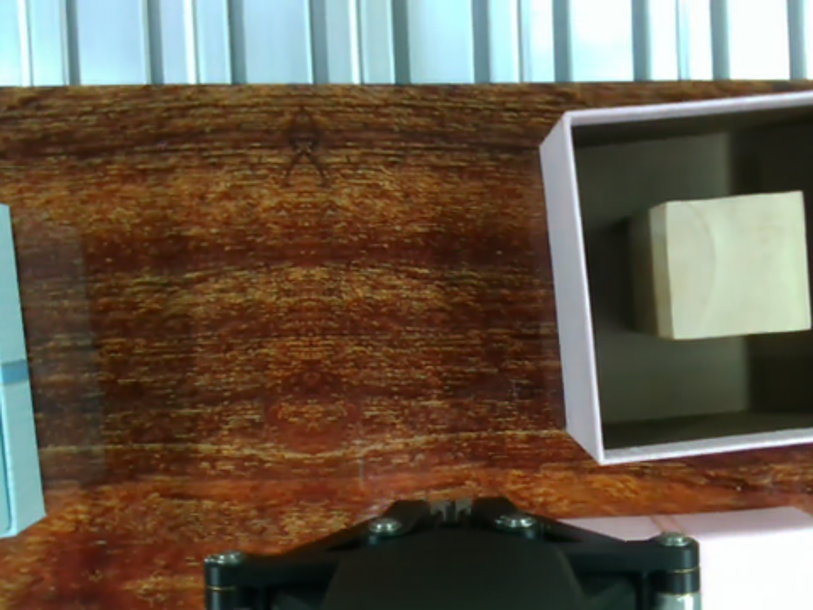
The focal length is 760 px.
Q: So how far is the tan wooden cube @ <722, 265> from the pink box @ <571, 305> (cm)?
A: 7
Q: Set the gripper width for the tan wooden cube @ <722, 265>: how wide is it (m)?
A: 0.07
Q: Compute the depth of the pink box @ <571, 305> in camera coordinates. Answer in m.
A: 0.34
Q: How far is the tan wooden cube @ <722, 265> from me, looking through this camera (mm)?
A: 327
